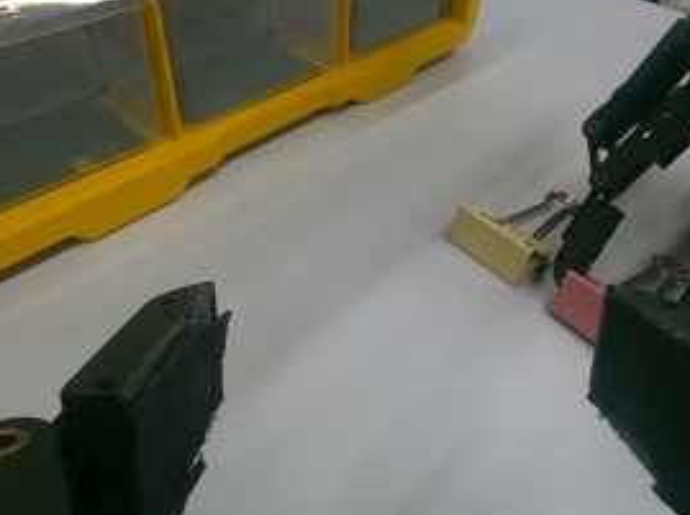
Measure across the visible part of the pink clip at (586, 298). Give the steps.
Actual size: about 2.3 cm
Endpoints: (570, 326), (598, 280)
Size in the image = sqrt((598 - 570)^2 + (326 - 280)^2) = 54 px
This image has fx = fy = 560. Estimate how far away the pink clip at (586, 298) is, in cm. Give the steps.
Distance from the camera = focal length * actual size / size in the image = 560 * 2.3 / 54 = 23.9 cm
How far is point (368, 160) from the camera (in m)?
0.322
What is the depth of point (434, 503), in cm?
18.7
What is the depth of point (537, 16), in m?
0.488
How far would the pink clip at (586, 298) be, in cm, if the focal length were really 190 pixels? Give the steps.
Distance from the camera = focal length * actual size / size in the image = 190 * 2.3 / 54 = 8.1 cm
